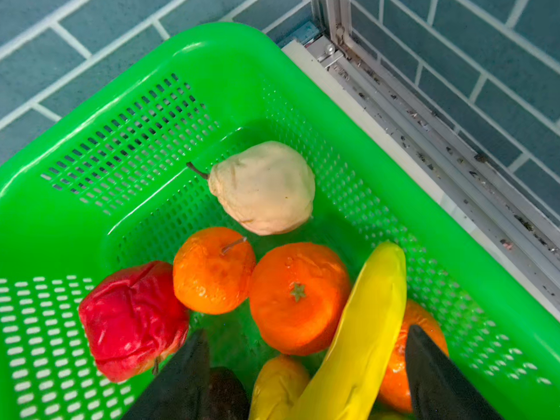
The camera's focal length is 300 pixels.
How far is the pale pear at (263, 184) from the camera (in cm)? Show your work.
Actual size ≈ 6.7 cm
Opposite edges: (245, 149), (287, 232)
Size in pixels = √((287 - 245)² + (232 - 149)²) = 93 px
Distance = focal length · actual size / size in pixels = 300 · 6.7 / 93 = 21.6 cm
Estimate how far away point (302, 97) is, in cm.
19.7
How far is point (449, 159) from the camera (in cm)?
30.8
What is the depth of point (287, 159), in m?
0.219
